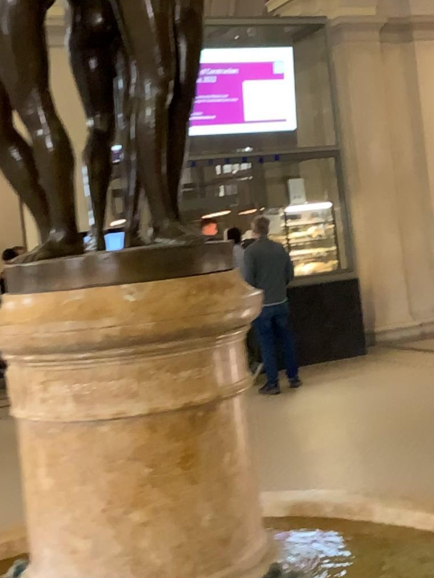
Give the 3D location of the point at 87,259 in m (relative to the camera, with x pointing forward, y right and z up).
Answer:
(1.65, -0.23, 0.05)

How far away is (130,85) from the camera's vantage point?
162 centimetres

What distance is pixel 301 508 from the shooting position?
2.62m

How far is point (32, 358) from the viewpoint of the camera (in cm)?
160

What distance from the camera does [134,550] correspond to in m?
1.60

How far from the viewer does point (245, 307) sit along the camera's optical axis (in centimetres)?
167

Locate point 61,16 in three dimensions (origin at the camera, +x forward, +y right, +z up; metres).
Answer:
(1.69, -0.29, 0.51)

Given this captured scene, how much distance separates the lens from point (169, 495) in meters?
1.61

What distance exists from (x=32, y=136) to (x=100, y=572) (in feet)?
2.56

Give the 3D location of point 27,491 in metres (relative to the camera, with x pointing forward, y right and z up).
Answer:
(1.68, -0.34, -0.36)

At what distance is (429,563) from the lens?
221 centimetres

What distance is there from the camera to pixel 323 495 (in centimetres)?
265

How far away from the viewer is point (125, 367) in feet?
5.18
